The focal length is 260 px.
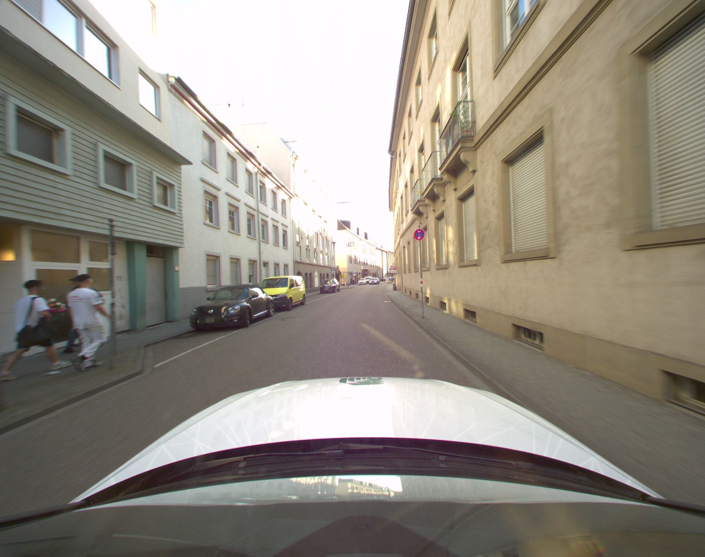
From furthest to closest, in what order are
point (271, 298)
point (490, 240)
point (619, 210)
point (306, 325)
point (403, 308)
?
point (403, 308) → point (271, 298) → point (306, 325) → point (490, 240) → point (619, 210)

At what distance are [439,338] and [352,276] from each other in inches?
2274

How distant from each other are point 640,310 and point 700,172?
4.90ft

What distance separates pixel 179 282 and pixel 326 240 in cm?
3186

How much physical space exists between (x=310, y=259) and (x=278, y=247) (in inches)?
397

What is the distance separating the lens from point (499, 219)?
6081 mm

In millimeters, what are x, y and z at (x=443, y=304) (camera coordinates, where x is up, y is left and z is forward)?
(-1165, -3647, 11232)

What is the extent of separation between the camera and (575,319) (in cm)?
400

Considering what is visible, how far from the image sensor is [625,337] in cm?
325

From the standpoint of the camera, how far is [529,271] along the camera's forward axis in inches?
200

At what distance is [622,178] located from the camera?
3206 millimetres

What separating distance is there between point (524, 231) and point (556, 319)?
1926mm

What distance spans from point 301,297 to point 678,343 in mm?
15263

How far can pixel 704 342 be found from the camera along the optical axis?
2501 mm

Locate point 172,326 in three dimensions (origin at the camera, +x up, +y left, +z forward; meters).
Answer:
(-1.85, 7.03, 10.05)

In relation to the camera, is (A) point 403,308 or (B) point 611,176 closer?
(B) point 611,176

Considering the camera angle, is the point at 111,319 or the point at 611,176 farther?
the point at 111,319

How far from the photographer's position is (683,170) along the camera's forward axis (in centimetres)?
276

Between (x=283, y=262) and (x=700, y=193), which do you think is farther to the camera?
(x=283, y=262)

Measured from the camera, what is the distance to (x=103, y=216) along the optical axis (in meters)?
7.41

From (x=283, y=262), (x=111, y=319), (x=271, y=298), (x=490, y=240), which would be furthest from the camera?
(x=283, y=262)

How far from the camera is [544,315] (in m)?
4.69

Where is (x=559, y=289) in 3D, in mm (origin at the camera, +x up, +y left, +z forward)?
(-208, -3308, 4326)
